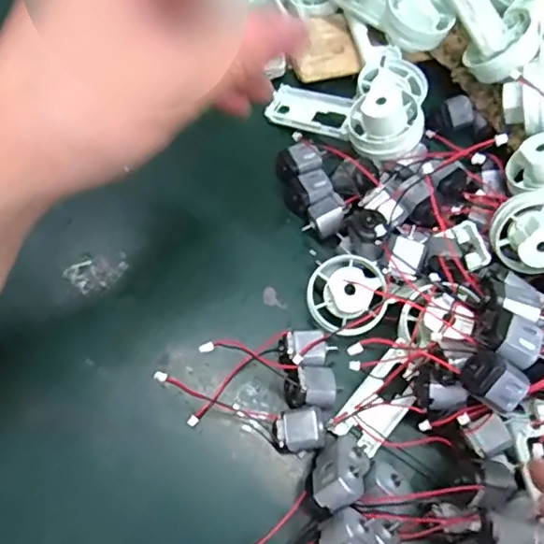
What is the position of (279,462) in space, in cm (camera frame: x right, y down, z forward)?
(0.4, 9.2, 27.2)

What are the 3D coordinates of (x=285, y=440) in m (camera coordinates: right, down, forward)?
(0.006, 0.079, 0.263)

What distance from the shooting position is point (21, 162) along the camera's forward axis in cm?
18.1

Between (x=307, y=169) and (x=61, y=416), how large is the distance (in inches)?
7.24

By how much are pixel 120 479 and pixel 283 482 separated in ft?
0.260

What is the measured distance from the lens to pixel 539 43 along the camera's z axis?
0.997ft

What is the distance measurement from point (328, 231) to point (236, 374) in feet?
0.299

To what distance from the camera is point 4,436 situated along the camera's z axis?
274 mm

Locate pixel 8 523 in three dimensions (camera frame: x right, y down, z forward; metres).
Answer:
(-0.123, 0.118, 0.263)

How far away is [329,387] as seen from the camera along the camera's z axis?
272mm

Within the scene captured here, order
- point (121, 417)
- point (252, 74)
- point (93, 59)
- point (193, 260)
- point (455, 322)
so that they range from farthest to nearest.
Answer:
point (193, 260), point (121, 417), point (455, 322), point (252, 74), point (93, 59)

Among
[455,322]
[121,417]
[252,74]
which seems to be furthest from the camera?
[121,417]

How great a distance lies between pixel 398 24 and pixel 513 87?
0.075m

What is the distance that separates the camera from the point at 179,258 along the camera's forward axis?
0.315m

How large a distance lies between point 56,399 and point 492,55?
291mm

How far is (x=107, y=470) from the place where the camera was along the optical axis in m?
0.274

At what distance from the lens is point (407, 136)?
11.97 inches

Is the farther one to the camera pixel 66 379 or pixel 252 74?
pixel 66 379

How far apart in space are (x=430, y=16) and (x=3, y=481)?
33.6cm

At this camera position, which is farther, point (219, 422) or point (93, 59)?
point (219, 422)

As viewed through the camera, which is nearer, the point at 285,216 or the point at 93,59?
the point at 93,59

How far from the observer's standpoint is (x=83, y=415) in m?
0.281

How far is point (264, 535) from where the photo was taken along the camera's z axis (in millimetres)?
257
